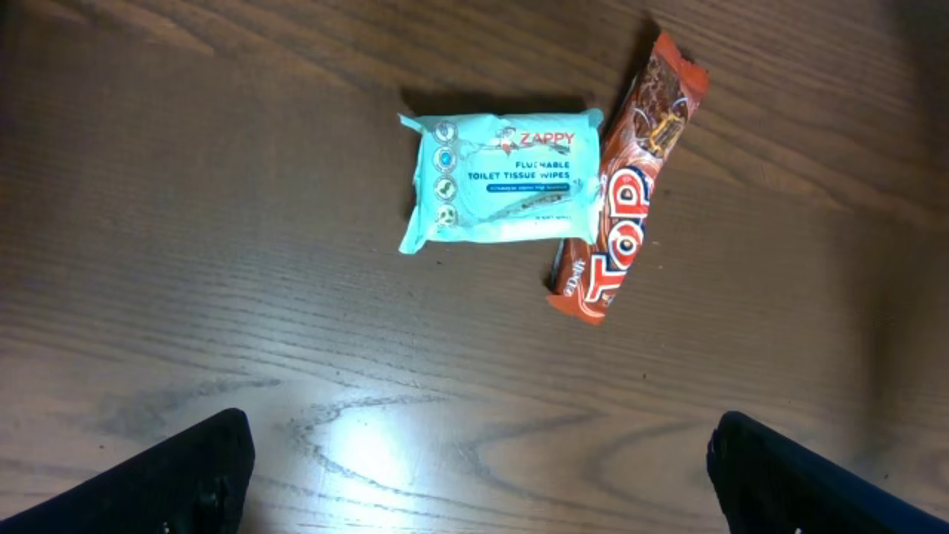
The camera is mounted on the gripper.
wrist view, how much up or down to line the jaws with the teal wipes pack? Answer: Up by 0.3 centimetres
Looking down the gripper's axis, how far ahead of the tips is the teal wipes pack? Answer: 20.0 centimetres
What lateral offset separates the teal wipes pack from the gripper's fingertips? Answer: Right by 1.8 centimetres
